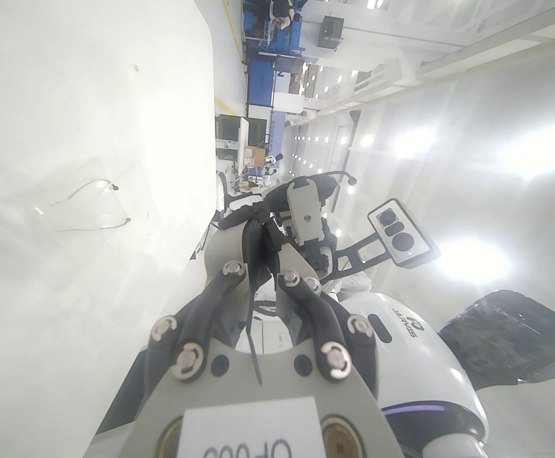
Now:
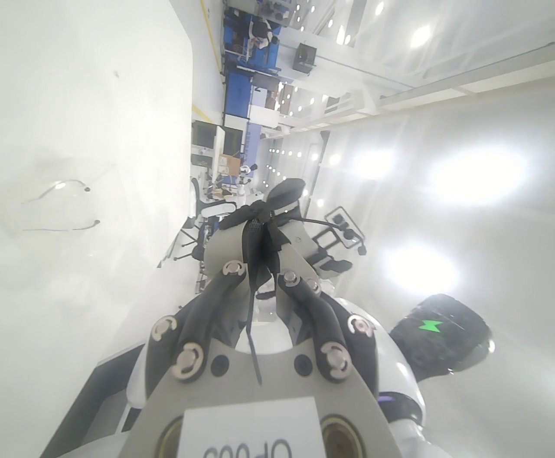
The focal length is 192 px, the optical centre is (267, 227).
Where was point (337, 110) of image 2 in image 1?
[369, 85]
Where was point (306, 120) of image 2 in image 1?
[334, 101]
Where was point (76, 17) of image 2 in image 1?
[90, 8]
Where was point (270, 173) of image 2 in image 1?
[296, 162]
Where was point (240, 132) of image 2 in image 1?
[264, 121]
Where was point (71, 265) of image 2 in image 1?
[106, 262]
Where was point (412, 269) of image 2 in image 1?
[462, 259]
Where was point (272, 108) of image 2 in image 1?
[296, 93]
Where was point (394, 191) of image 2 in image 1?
[438, 171]
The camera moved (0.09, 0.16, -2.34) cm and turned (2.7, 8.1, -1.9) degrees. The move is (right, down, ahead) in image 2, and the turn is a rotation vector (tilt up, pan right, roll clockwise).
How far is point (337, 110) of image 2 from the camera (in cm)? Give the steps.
Match in image 1: (369, 85)
Lens distortion: small
With the camera's turn undone = (369, 85) rotated by (-2.7, -8.1, 1.9) degrees = (338, 109)
Shift in x = 338 - 337 = 1 px, too small to triangulate
Depth ≈ 514.2 cm
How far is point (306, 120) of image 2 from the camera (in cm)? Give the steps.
Match in image 1: (334, 101)
Lens distortion: small
With the camera's turn undone = (334, 101) rotated by (-2.7, -8.1, 1.9) degrees = (307, 120)
Shift in x = 307 - 306 = 1 px, too small to triangulate
Depth ≈ 622.7 cm
